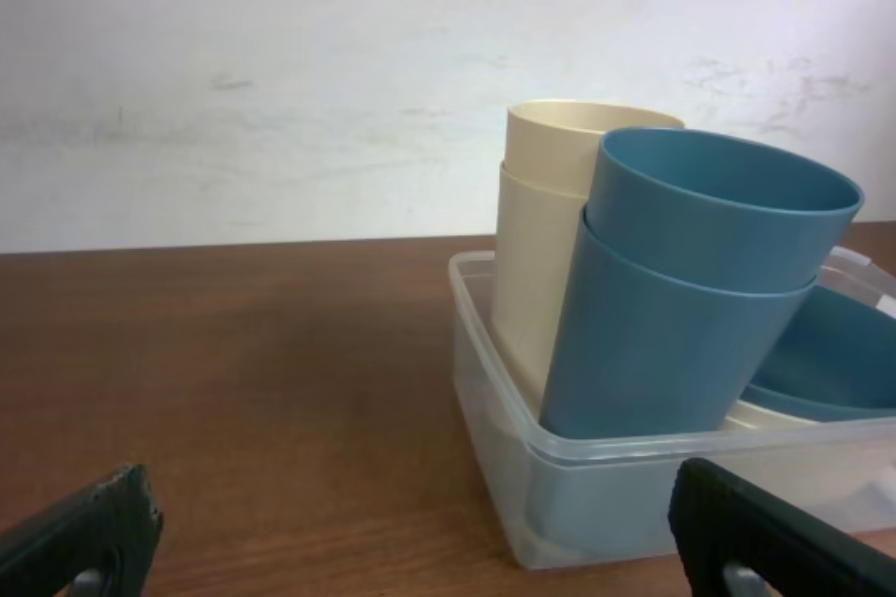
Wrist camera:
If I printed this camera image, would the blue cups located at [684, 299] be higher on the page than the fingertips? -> Yes.
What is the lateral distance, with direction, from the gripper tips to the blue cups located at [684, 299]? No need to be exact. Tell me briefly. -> 4 inches to the right or so.
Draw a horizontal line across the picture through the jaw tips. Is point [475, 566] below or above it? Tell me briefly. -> Point [475, 566] appears below the jaw tips in the picture.
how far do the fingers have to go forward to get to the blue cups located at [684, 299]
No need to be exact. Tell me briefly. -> 4 inches along the approach axis.
